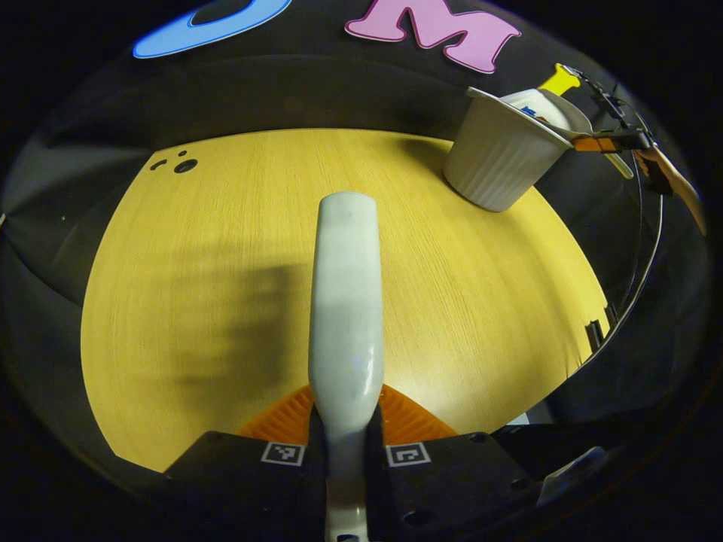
Input: The spot at (374,275) — depth?
A. 0.25 m
B. 0.52 m
C. 0.12 m
D. 1.05 m
Output: C. 0.12 m
Input: Please report the distance between the lens and the spot at (306,354).
A. 0.12 m
B. 0.22 m
Output: B. 0.22 m
Input: In this picture, how far from the camera is the spot at (235,302)?
A. 0.03 m
B. 0.23 m
C. 0.12 m
D. 0.06 m
Output: B. 0.23 m
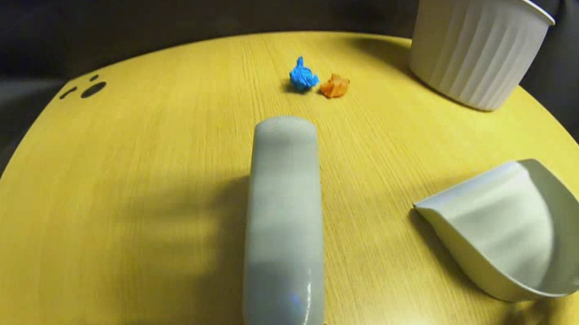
Input: The spot at (68,197) — depth?
A. 0.21 m
B. 0.10 m
C. 0.05 m
D. 0.42 m
Output: A. 0.21 m
Input: Please report the distance between the lens and the spot at (262,32).
A. 0.11 m
B. 0.30 m
C. 0.49 m
D. 0.18 m
Output: C. 0.49 m
Input: In this picture, how far from the camera is the spot at (125,132)?
A. 0.61 m
B. 0.28 m
C. 1.33 m
Output: B. 0.28 m
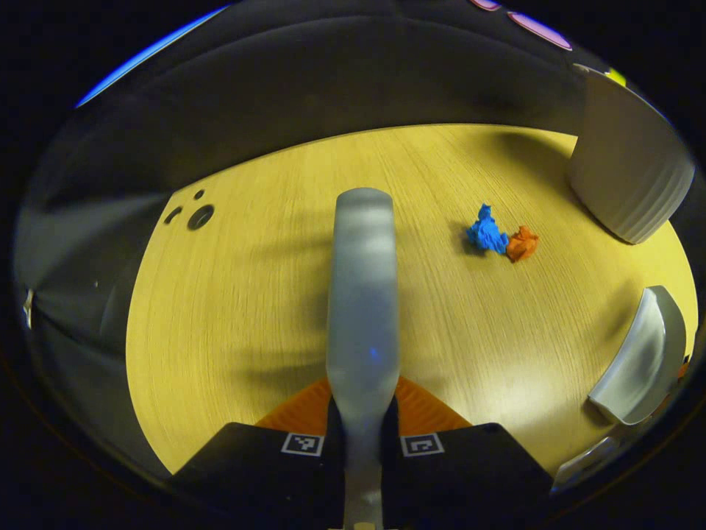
Input: The spot at (491,218) — depth?
A. 0.05 m
B. 0.09 m
C. 0.39 m
D. 0.19 m
Output: D. 0.19 m
Input: Please report the distance between the lens and the spot at (255,360).
A. 0.32 m
B. 0.19 m
C. 0.53 m
D. 0.89 m
Output: B. 0.19 m
Input: In this picture, how far from the camera is the spot at (408,157)?
A. 0.30 m
B. 0.43 m
Output: A. 0.30 m
